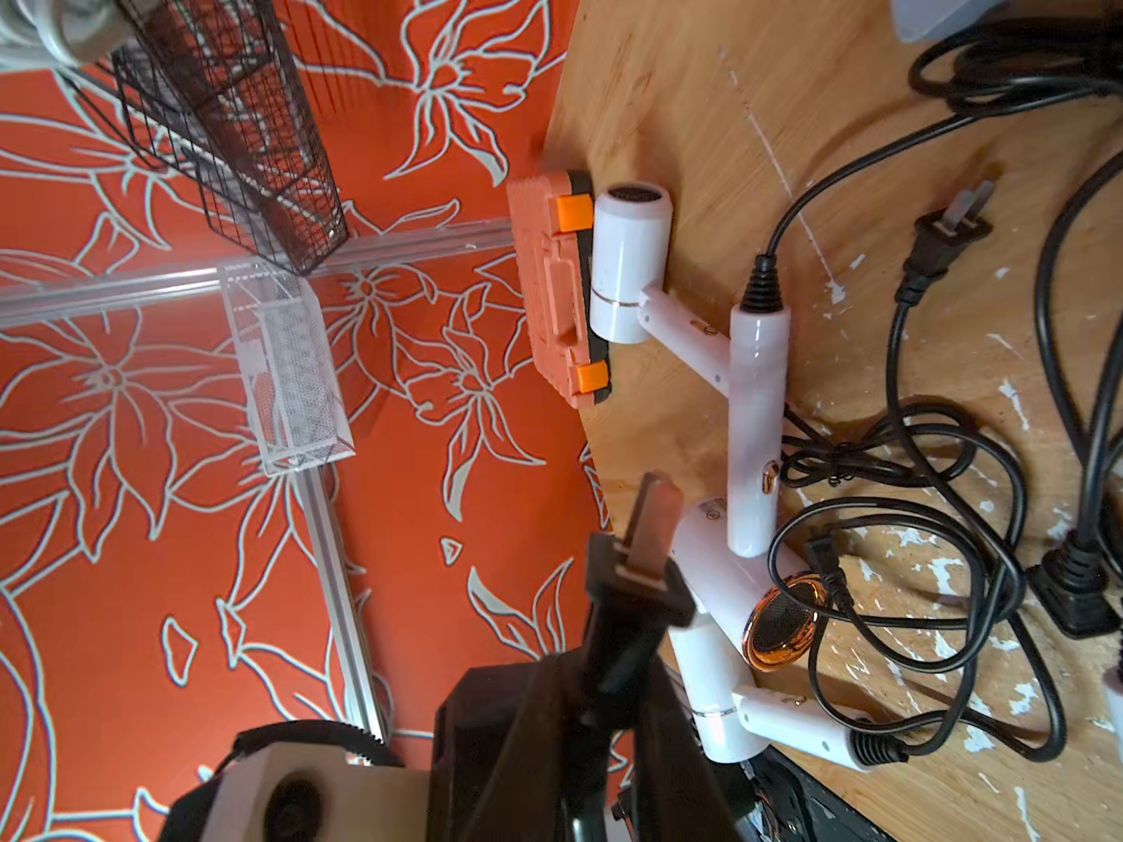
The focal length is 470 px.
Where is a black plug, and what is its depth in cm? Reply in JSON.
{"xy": [951, 229], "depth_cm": 18.9}
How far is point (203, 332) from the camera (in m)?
0.738
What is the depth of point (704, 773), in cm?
6.5
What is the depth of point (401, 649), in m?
0.731
